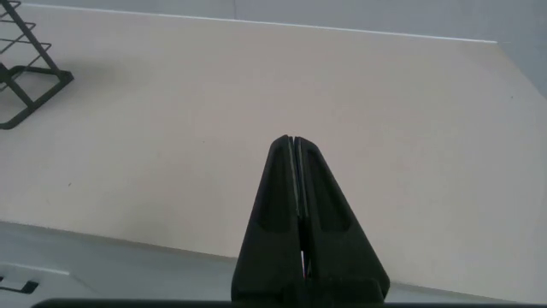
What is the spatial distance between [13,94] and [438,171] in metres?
0.678

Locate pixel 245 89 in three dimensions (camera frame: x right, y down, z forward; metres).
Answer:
(-0.048, -0.109, 0.481)

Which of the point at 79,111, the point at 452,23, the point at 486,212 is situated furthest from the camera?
the point at 452,23

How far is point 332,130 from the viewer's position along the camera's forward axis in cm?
41.8

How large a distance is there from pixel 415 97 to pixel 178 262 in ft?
1.446

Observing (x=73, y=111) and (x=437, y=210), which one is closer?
(x=437, y=210)

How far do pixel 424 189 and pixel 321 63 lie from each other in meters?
0.302

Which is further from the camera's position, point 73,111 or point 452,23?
point 452,23

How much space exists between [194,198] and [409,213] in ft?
0.847

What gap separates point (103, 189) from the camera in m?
0.352

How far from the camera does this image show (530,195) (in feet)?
1.134

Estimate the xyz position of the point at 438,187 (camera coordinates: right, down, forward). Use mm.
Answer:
(207, 44, 353)

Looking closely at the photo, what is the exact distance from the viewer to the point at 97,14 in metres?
0.697

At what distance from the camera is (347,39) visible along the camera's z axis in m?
0.603

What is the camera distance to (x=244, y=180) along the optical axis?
14.16 inches

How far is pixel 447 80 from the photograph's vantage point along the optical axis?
504 mm

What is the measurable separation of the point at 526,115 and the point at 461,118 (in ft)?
0.354

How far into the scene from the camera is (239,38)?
60.3 cm

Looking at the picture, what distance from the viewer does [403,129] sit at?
420 mm

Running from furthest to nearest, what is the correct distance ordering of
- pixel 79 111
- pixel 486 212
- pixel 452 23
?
pixel 452 23 > pixel 79 111 > pixel 486 212

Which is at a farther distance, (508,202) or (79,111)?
(79,111)

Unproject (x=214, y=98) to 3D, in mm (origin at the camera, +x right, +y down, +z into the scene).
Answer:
(-98, -89, 464)

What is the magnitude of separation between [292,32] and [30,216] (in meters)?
0.561
